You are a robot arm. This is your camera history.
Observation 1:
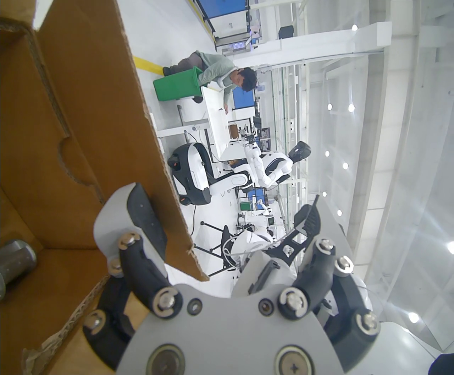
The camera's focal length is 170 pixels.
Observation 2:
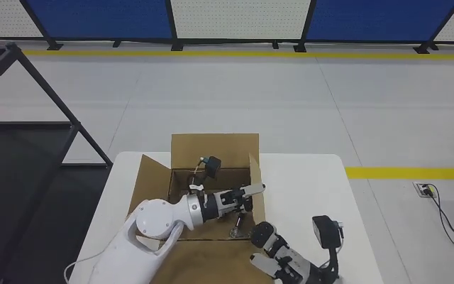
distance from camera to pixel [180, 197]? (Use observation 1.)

1.97 m

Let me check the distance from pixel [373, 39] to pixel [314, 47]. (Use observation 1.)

1.78 m

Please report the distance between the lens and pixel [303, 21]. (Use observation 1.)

5.84 m

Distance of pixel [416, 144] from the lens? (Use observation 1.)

4.24 m

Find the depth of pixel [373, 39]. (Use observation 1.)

4.67 m

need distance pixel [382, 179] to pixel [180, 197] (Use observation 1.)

6.40 m

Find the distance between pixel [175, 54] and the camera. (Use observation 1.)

2.27 m

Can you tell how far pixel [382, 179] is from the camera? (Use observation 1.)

5.27 m

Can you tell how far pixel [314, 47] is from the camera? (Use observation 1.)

5.41 m

